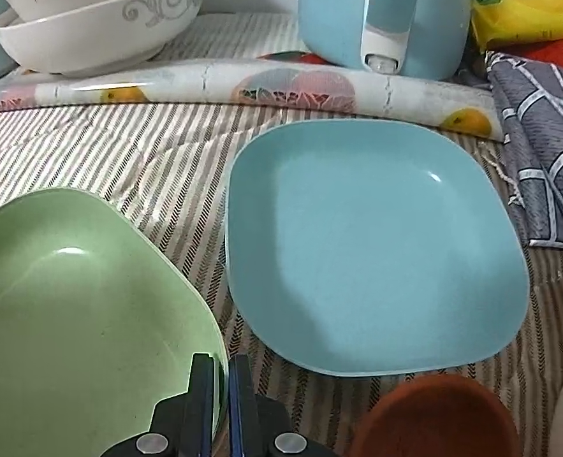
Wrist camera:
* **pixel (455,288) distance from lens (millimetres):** 178
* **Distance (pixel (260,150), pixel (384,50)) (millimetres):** 130
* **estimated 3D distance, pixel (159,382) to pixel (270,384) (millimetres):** 47
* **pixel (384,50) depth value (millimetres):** 254
